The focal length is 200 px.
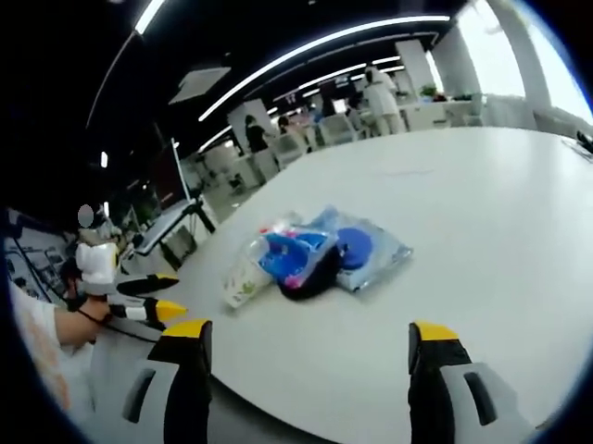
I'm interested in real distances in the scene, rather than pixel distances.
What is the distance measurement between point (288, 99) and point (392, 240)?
3652 millimetres

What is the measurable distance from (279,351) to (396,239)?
0.774 ft

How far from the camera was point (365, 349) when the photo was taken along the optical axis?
0.597 feet

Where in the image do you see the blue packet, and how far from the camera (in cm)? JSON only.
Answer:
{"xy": [295, 253], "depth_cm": 31.2}

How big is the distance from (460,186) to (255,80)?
5159mm

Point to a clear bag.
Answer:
[375, 253]

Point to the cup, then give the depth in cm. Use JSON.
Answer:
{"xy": [244, 282], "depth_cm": 29.2}

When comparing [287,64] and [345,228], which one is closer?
[345,228]

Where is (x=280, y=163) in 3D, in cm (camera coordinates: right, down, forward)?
(-41.2, -107.8, 300.0)

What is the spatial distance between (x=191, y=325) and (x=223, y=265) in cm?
39.5

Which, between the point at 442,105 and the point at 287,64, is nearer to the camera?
the point at 442,105

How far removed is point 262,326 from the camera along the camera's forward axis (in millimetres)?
261

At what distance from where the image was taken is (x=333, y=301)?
10.12 inches

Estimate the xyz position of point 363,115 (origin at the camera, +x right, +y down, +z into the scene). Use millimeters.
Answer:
(924, -1852, 2660)

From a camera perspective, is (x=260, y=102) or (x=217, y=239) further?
(x=260, y=102)

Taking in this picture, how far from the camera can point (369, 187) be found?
0.496 meters

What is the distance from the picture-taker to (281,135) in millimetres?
2696

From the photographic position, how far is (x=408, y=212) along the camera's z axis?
345 mm

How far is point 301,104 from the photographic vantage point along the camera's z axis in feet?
9.877

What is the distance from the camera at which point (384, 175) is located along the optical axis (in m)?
0.522
